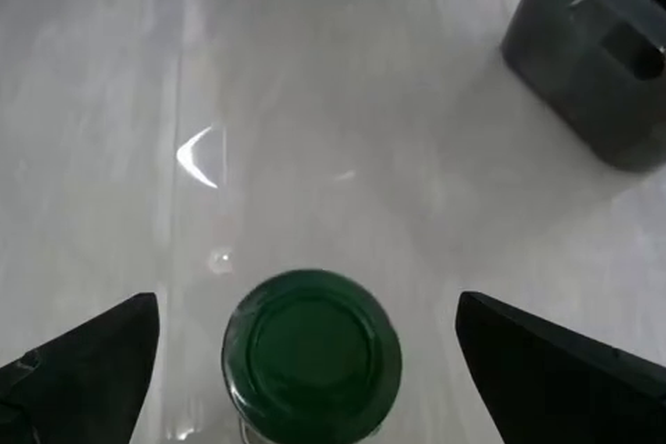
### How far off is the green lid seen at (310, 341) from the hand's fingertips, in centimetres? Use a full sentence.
The green lid seen at (310, 341) sits 0.6 centimetres from the gripper's fingertips.

